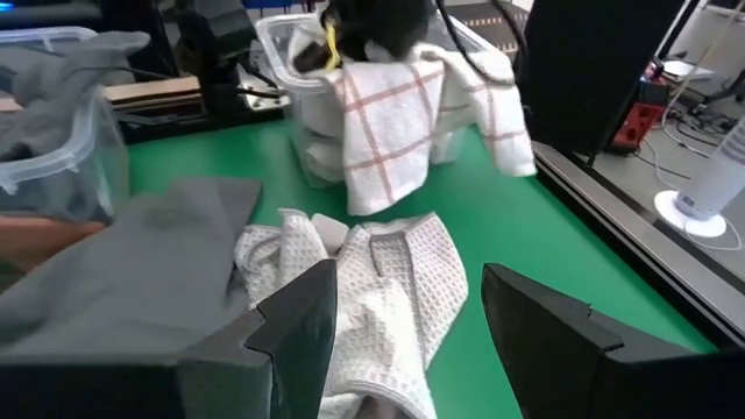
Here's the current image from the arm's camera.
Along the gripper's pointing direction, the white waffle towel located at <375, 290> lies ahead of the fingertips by 17 cm.
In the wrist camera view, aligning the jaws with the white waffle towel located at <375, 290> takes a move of 1 cm left and 11 cm down.
